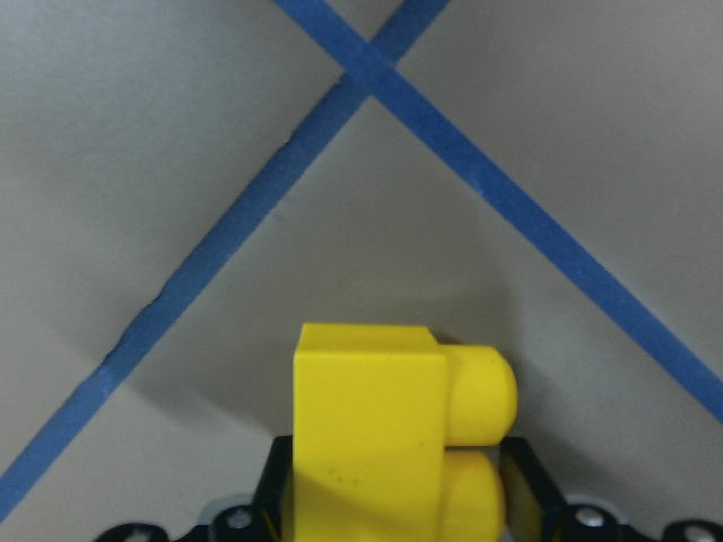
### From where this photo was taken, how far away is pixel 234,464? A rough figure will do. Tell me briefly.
The depth of pixel 234,464 is 173 millimetres.

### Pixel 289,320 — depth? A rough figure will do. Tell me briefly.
The camera is separated from pixel 289,320 by 166 millimetres.

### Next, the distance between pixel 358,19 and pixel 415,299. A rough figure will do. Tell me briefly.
The Euclidean distance from pixel 358,19 to pixel 415,299 measures 85 millimetres.

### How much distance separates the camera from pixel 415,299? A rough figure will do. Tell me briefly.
Along the camera's viewing axis, pixel 415,299 is 165 millimetres out.

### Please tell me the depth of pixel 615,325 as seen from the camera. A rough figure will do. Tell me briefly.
The depth of pixel 615,325 is 167 millimetres.

